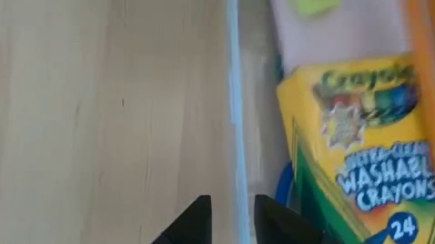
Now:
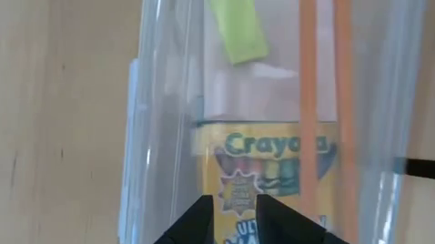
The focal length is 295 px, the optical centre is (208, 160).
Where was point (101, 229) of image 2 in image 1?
[161, 176]
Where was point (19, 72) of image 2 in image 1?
[82, 17]
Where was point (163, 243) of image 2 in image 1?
on the gripper
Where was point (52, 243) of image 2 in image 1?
[111, 190]
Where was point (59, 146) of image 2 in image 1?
[119, 89]
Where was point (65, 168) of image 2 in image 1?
[125, 112]
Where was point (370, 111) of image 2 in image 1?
hidden
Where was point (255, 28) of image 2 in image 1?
out of view
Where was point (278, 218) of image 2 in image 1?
on the gripper
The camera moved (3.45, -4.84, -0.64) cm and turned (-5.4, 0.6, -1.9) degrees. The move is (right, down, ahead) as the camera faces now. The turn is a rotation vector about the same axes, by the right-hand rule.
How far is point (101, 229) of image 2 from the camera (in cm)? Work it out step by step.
Match in image 1: (161, 176)
Lens distortion: small
Corrected for the turn = (161, 176) rotated by (5.4, -0.6, 1.9) degrees = (158, 147)
Parallax in y = 147 - 229 = -82 px
Pixels from centre = 147 - 160 = -13 px
Depth = (focal length * move down - pixels from centre * move ahead) / parallax = (295 * (-4.84) - (-13) * (-0.64)) / (-82) = (-1427.8 - 8.32) / (-82) = -1436.12 / (-82) = 17.5 cm
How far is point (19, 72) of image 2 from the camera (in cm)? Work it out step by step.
Match in image 1: (82, 17)
Lens distortion: small
Corrected for the turn = (82, 17) rotated by (5.4, -0.6, 1.9) degrees = (77, -24)
Parallax in y = -24 - 72 = -96 px
Pixels from centre = -24 - 160 = -184 px
Depth = (focal length * move down - pixels from centre * move ahead) / parallax = (295 * (-4.84) - (-184) * (-0.64)) / (-96) = (-1427.8 - 117.76) / (-96) = -1545.56 / (-96) = 16.1 cm
